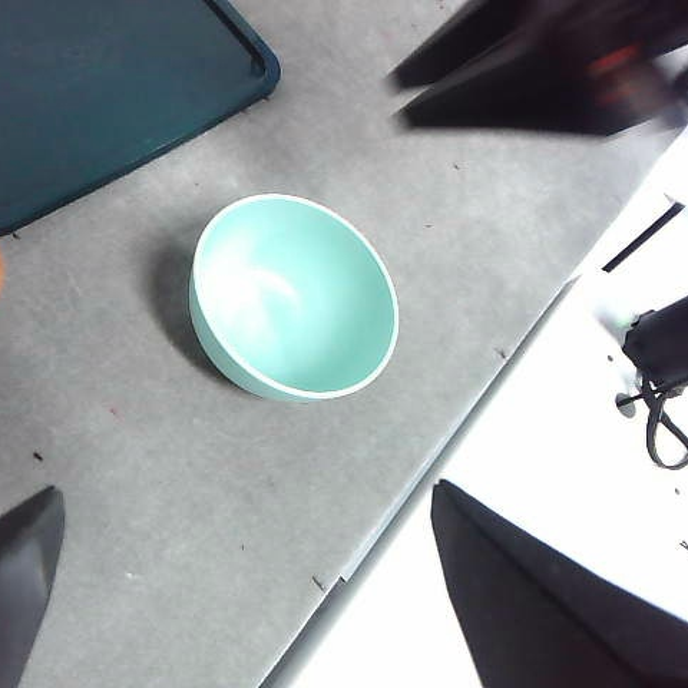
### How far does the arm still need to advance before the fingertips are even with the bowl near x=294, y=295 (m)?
0.29 meters

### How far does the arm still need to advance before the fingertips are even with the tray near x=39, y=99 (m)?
0.31 meters

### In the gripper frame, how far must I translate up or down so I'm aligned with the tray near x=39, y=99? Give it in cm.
up 7 centimeters

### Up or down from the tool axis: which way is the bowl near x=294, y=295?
down

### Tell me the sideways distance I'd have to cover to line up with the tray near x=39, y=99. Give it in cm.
left 13 centimeters

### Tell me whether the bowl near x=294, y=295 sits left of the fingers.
no

